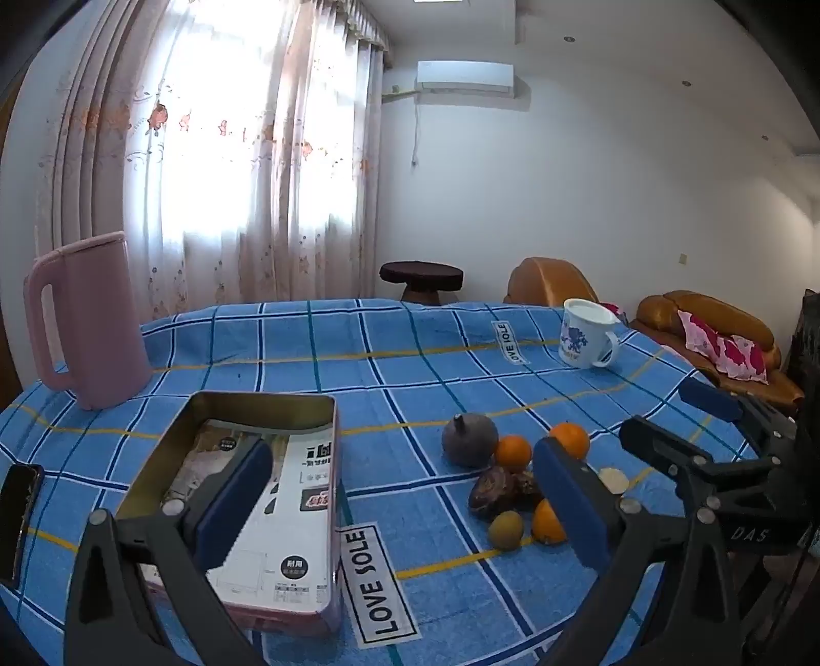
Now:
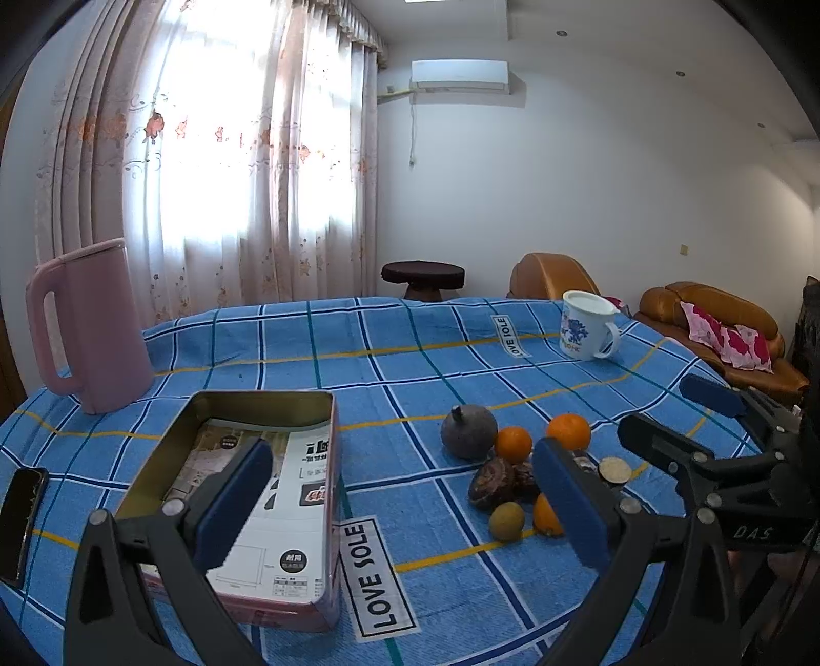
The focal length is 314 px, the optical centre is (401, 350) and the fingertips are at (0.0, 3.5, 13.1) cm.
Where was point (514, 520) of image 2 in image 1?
[513, 529]
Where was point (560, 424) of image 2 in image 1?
[559, 433]
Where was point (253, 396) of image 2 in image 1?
[253, 398]
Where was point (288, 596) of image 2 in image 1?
[290, 602]
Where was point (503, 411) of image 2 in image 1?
[503, 419]
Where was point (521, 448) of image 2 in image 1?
[521, 456]
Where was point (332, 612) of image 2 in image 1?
[334, 618]
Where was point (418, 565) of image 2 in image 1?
[419, 572]
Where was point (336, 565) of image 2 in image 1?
[338, 572]
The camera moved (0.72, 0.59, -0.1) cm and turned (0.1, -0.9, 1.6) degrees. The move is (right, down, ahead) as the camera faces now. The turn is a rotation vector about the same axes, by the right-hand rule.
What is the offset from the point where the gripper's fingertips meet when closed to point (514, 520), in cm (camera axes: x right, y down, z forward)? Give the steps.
Same point in image 1: (513, 529)
Lens distortion: too large to triangulate
Estimated depth ≈ 18.2 cm
Right of the camera ≈ 7.7 cm
Down from the camera ≈ 11.6 cm
From the fingertips = (right, down, depth) - fingertips = (7.7, 11.6, 18.2) - (0.0, 3.5, 13.1) = (7.7, 8.1, 5.1) cm
Between the fingers? no
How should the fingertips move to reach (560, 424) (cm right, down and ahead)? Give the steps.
Same point in image 1: (559, 433)
Lens distortion: too large to triangulate
Estimated depth ≈ 26.4 cm
Right of the camera ≈ 15.1 cm
Down from the camera ≈ 7.0 cm
From the fingertips = (right, down, depth) - fingertips = (15.1, 7.0, 26.4) - (0.0, 3.5, 13.1) = (15.1, 3.5, 13.3) cm
Between the fingers? no
